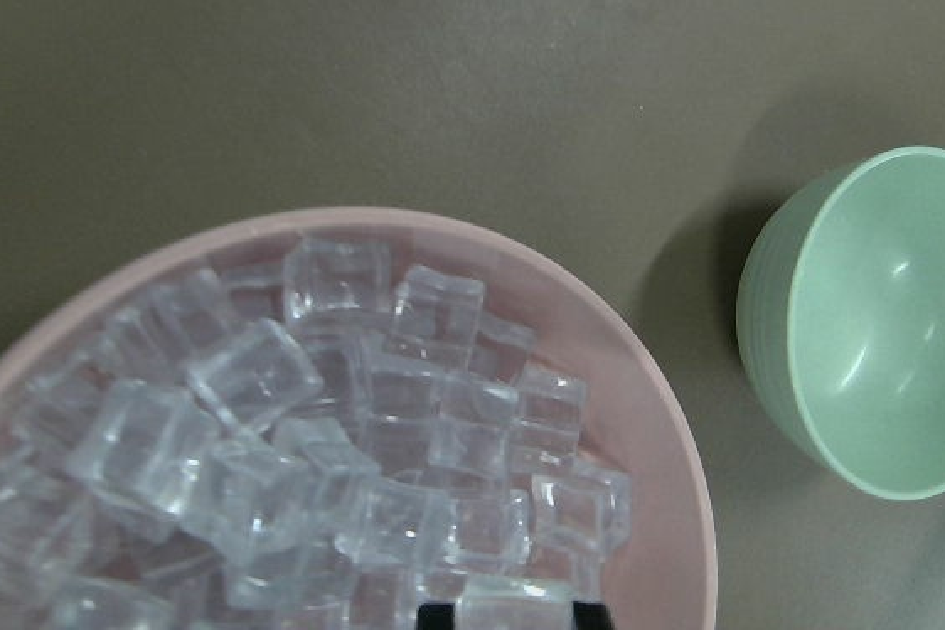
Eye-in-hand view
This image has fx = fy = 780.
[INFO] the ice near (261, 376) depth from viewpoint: 19.4 cm
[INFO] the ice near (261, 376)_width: 2.5 cm
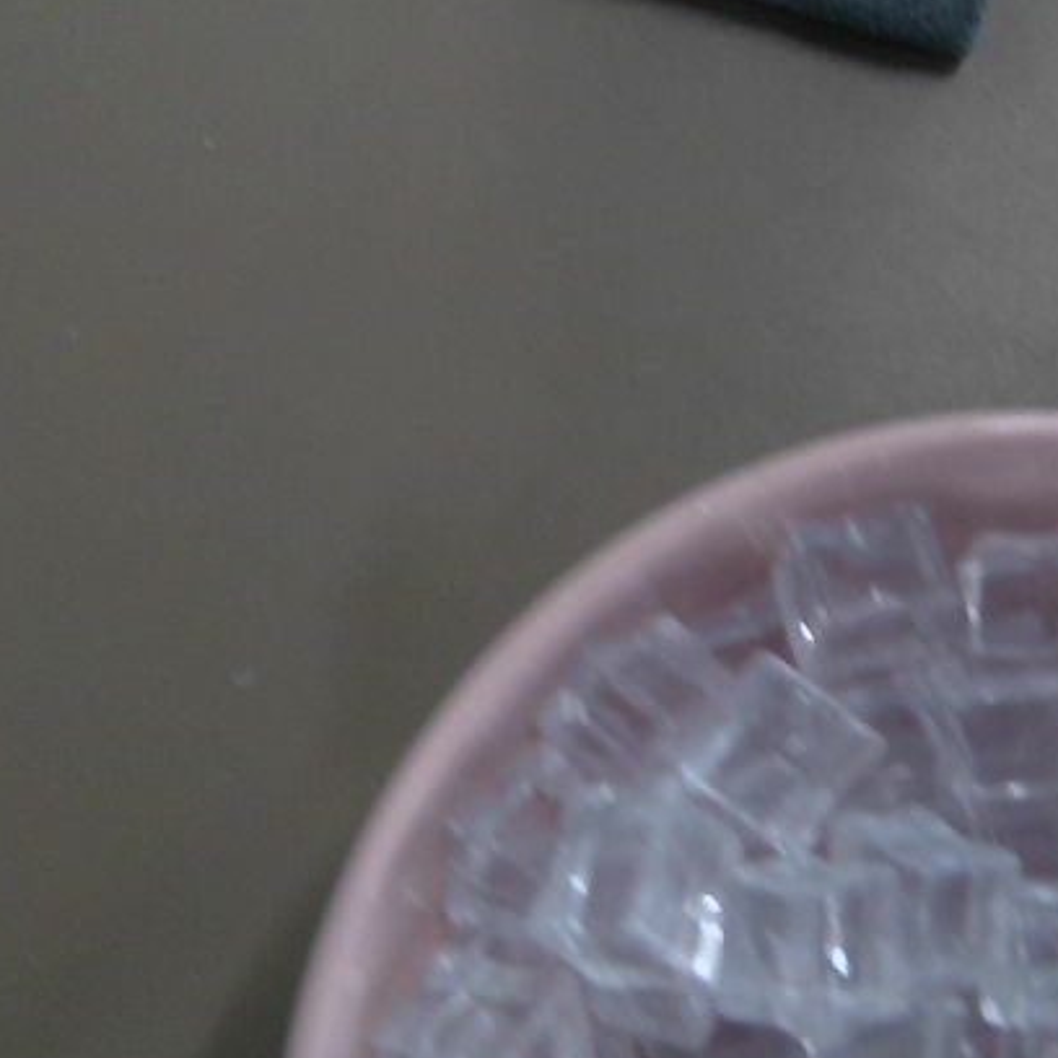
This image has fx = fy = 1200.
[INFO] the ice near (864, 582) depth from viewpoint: 19.6 cm
